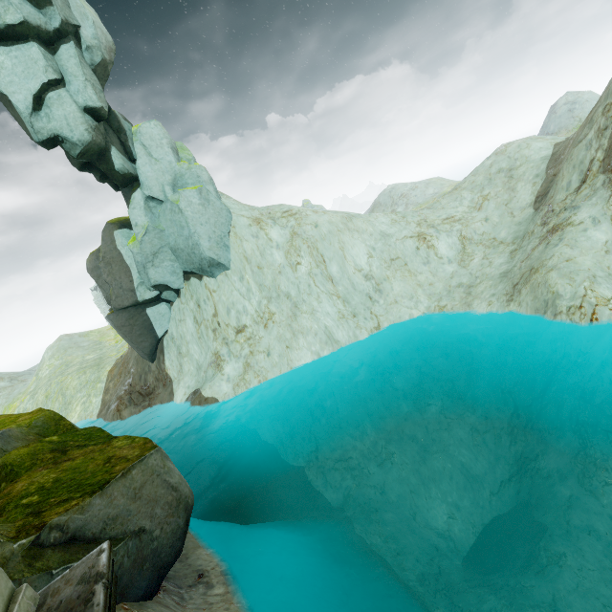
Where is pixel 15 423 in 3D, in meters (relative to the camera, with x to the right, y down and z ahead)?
(-9.99, 4.03, 10.53)

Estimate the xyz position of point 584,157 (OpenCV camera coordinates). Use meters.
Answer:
(14.22, -7.59, 15.61)

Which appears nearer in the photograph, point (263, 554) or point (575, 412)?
point (263, 554)

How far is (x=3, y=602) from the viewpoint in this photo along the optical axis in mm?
3402

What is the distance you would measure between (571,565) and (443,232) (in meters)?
17.8

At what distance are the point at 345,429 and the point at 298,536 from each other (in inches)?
281

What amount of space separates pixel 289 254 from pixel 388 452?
47.4ft

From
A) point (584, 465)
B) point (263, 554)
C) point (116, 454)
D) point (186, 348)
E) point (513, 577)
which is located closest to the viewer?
point (116, 454)

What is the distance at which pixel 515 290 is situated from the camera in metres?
16.0

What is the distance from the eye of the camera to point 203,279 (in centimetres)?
2328

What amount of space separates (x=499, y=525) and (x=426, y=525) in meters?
3.29

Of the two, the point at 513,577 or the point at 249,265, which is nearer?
the point at 513,577

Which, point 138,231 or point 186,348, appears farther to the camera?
point 186,348

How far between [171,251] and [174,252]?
25 centimetres

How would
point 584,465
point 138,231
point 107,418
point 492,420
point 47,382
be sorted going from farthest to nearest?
point 47,382
point 107,418
point 138,231
point 492,420
point 584,465

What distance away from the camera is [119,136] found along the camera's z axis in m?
20.3

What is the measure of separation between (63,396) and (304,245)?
31954mm

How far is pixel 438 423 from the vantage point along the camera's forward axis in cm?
1725

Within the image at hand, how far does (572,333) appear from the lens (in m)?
13.1

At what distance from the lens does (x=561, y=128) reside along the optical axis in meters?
37.2

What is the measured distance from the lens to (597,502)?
11367 mm

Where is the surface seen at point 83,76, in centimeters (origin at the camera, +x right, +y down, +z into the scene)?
(-1247, -1284, 1716)

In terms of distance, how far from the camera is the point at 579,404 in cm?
1266
